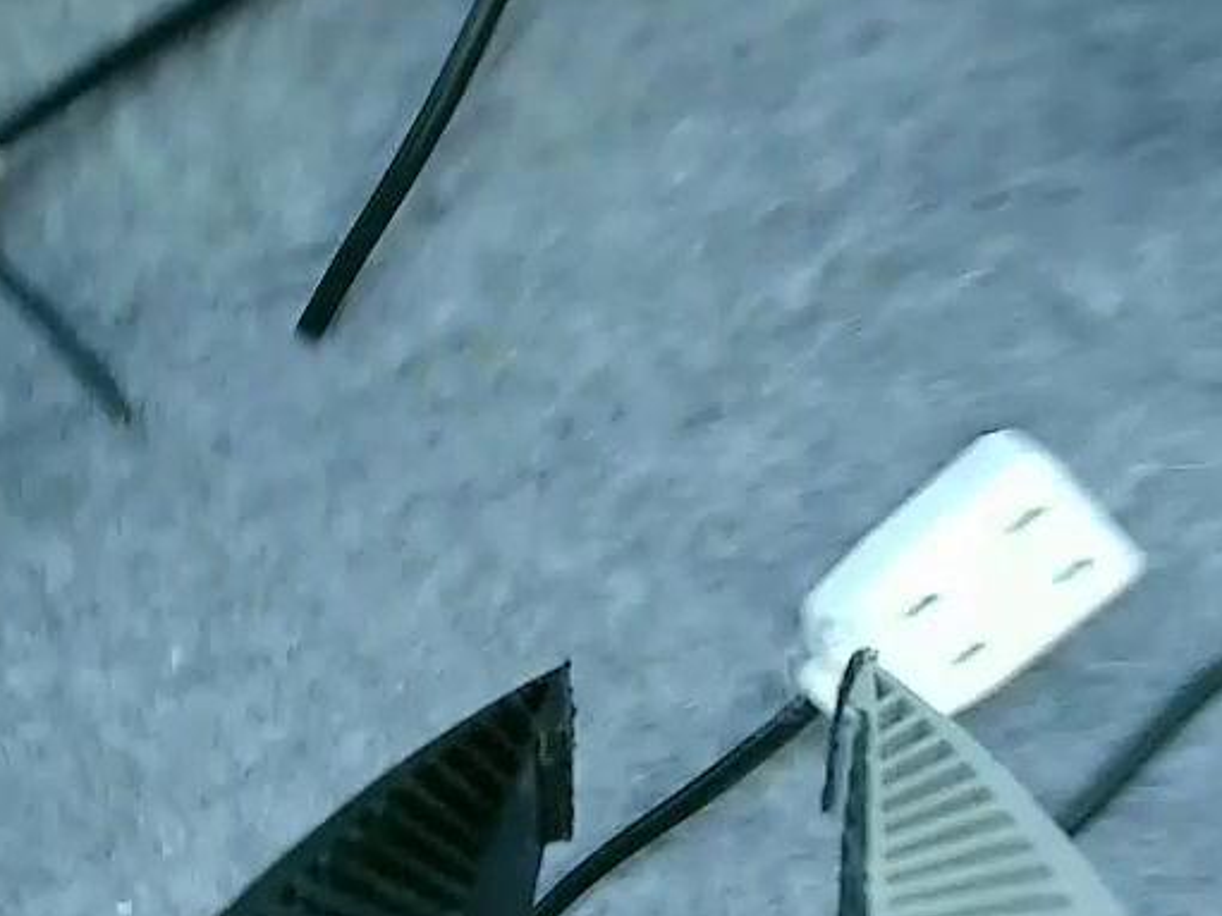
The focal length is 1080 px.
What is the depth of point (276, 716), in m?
0.212
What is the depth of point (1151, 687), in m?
0.198
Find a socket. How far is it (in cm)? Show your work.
Position in the image: (972, 570)
Opposite edges: (883, 519), (1016, 673)
Size in pixels = √((1016 - 883)² + (673 - 519)²) = 203 px
Actual size ≈ 3.4 cm
Distance = focal length · actual size / size in pixels = 1080 · 3.4 / 203 = 18.1 cm
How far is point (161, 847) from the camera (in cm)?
22.2
